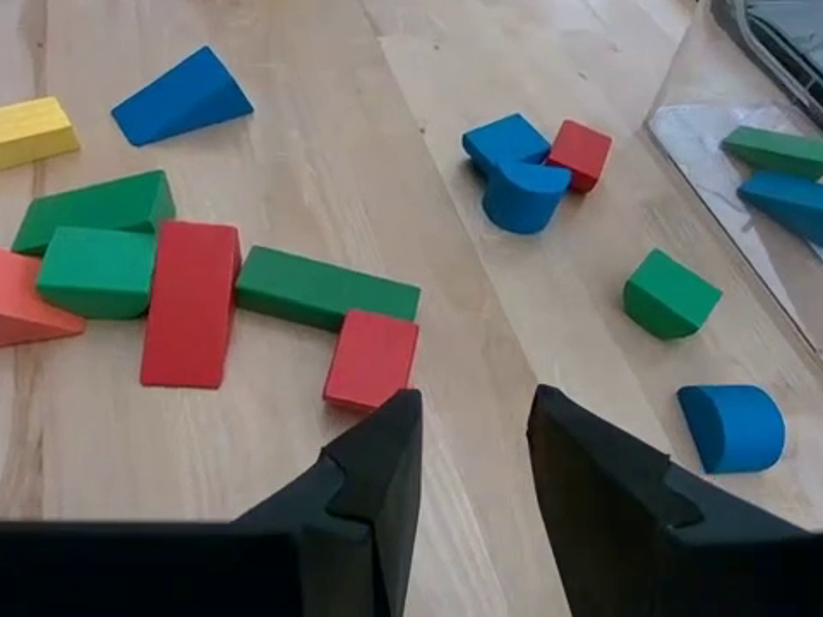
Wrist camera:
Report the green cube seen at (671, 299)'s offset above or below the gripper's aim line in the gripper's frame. 2.9 cm down.
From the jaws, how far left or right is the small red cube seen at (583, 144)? 7.2 cm right.
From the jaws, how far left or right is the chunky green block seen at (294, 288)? 6.7 cm left.
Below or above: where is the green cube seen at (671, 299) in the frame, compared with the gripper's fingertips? Above.
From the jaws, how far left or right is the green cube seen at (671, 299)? 9.9 cm right.
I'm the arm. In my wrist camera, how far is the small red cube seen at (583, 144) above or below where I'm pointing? 3.4 cm up.
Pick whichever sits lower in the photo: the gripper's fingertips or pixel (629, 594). Pixel (629, 594).
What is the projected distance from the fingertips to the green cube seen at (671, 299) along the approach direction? 14.5 cm.
